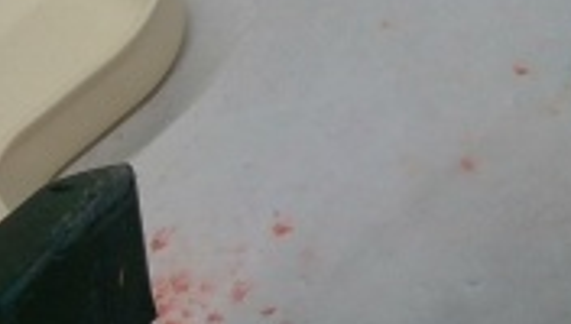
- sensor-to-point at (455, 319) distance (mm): 139
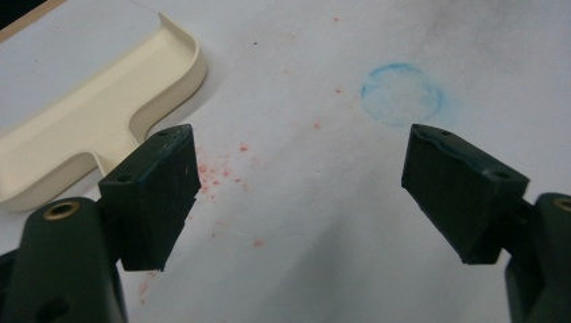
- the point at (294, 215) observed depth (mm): 149
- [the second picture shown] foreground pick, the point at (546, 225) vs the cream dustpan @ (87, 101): point at (546, 225)
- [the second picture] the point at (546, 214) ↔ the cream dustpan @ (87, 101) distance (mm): 283
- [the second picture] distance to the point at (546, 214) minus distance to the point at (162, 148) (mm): -21
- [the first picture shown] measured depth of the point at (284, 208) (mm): 172
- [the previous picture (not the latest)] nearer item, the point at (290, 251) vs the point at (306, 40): point at (290, 251)
